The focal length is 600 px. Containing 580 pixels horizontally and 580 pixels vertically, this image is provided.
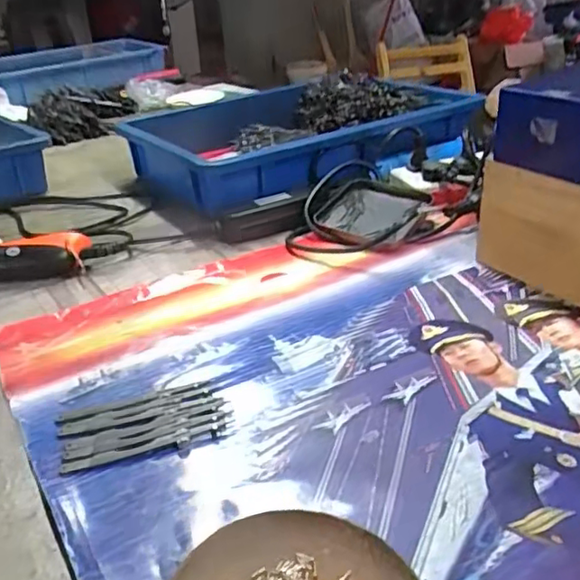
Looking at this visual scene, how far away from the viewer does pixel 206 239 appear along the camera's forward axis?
2.155 ft

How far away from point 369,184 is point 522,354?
308 mm

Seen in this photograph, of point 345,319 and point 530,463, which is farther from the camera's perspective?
point 345,319

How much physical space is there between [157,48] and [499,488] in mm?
1430

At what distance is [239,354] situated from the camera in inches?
18.45

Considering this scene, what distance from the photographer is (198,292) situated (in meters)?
0.559

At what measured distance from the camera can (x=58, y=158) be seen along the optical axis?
1019mm

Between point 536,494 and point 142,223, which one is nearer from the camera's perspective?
point 536,494

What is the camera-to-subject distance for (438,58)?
7.169 ft

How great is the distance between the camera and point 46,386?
1.448ft

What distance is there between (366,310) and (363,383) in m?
0.097

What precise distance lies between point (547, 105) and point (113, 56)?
1.291m

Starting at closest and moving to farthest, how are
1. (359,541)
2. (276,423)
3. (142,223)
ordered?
(359,541) → (276,423) → (142,223)

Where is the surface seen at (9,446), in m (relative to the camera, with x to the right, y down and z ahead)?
(-0.184, 0.102, 0.384)

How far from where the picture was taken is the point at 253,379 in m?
0.431

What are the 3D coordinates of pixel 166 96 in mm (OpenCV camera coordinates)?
(-256, -401, 1261)

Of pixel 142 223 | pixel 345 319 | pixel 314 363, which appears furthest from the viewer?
pixel 142 223

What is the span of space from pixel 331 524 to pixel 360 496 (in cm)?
3.7

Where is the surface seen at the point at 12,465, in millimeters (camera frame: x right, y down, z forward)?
(-175, 111, 369)

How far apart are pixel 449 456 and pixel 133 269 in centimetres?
38.7

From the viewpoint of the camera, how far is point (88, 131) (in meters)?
1.102

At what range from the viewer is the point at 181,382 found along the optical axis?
434 mm

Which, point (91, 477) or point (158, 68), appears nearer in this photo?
point (91, 477)
